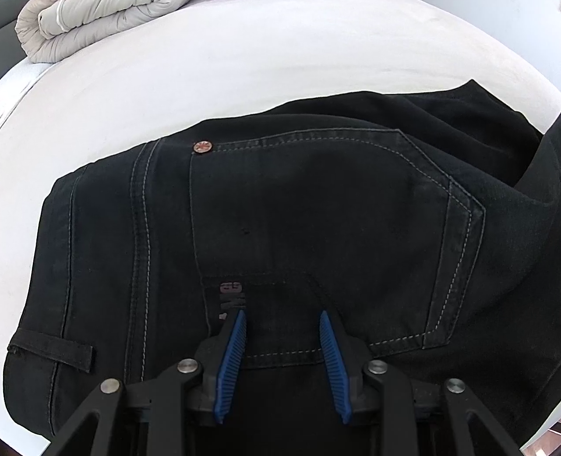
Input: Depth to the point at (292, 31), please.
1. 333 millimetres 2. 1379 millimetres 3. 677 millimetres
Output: 1.
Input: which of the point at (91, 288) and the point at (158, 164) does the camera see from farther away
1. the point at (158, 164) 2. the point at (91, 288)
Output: 1.
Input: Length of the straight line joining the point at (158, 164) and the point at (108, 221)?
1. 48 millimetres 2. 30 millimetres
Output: 1.
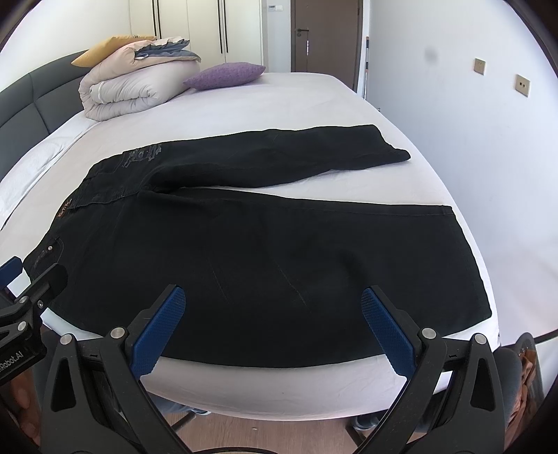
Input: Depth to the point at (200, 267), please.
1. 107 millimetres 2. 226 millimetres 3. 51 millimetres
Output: 2.
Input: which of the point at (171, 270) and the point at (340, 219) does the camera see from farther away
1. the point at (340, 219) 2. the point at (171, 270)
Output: 1.
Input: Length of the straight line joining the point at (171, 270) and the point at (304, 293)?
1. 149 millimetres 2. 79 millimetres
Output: 1.
